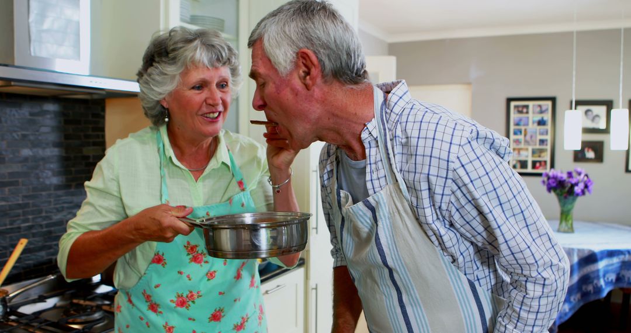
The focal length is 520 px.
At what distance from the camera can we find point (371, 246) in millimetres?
1138

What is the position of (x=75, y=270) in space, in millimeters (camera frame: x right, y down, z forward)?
(-658, 284, 1416)

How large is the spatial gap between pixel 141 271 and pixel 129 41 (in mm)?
1220

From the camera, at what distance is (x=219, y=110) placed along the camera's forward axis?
1540mm

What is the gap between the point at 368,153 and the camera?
1.06m

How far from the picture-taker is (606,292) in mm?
3805

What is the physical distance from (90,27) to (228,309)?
1378mm

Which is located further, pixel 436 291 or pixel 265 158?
pixel 265 158

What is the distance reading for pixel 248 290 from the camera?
159cm

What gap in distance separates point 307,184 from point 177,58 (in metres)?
1.40

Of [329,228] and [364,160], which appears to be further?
[329,228]

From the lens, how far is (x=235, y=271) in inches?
60.9

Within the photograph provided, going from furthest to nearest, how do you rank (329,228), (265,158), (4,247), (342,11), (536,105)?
(536,105) > (342,11) > (4,247) > (265,158) > (329,228)

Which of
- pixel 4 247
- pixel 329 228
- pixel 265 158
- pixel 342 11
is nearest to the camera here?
pixel 329 228

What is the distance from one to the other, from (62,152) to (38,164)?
124mm

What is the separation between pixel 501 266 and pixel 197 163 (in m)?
0.95

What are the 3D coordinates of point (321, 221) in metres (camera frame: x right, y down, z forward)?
(0.04, 0.32, 2.96)

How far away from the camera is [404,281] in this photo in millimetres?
1128

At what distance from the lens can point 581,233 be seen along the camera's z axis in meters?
4.29

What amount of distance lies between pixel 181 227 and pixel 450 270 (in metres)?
0.61

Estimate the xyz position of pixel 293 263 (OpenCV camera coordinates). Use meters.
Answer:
(-0.07, 0.32, 1.68)

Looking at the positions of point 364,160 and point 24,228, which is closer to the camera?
point 364,160

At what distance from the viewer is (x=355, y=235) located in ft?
3.95
